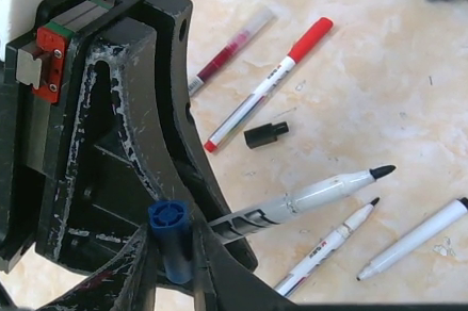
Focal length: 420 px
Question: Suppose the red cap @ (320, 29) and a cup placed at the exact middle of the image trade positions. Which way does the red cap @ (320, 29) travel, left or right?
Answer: Left

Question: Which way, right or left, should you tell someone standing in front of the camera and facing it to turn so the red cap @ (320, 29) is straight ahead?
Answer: Left

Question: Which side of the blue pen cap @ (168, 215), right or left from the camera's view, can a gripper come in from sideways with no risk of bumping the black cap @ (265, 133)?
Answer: Left

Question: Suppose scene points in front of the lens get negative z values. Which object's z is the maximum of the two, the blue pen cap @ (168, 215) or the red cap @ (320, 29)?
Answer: The blue pen cap

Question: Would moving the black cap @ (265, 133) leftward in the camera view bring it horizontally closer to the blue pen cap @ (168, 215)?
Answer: Yes

